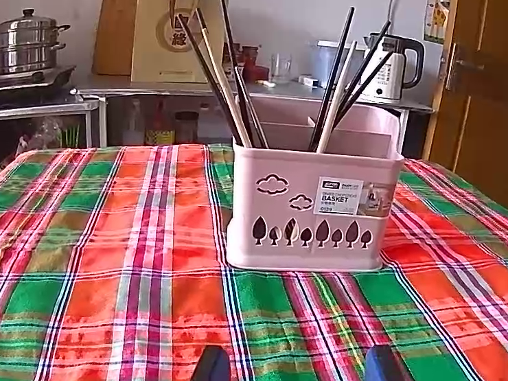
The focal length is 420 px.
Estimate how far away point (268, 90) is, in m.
1.337
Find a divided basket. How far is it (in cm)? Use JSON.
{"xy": [307, 211], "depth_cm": 36.3}
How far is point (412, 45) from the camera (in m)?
1.287
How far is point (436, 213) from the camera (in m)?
0.557
